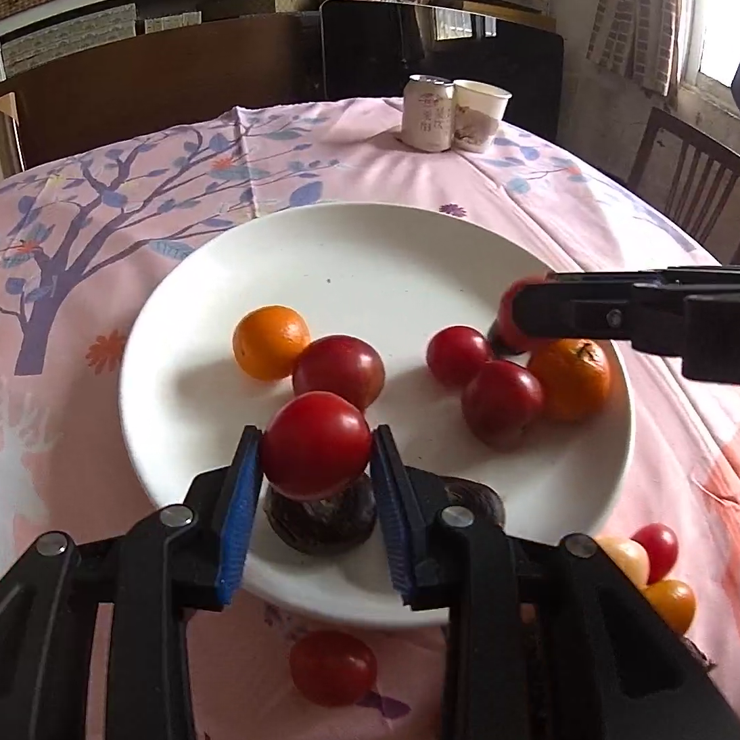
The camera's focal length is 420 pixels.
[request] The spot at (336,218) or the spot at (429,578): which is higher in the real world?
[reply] It's the spot at (429,578).
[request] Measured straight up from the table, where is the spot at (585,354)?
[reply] It's 1.9 inches up.
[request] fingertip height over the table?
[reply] The drop is 2.2 inches.
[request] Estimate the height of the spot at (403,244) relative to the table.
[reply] Its height is 0.7 inches.
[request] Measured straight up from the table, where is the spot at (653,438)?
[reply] It's 0.0 inches up.
